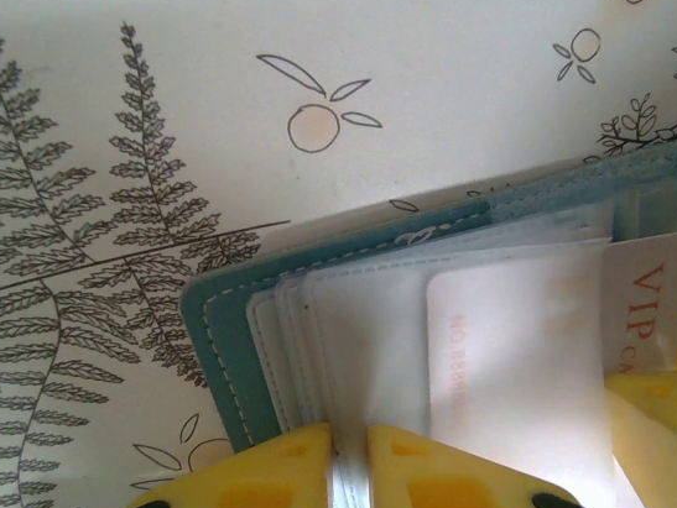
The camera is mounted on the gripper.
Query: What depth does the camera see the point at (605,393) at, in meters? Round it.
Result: About 0.10 m.
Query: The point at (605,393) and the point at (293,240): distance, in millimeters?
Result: roughly 70 mm
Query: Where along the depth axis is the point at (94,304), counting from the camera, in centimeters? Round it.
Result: It's roughly 8 cm from the lens.
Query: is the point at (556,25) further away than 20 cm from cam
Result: no
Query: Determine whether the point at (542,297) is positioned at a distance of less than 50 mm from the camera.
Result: no
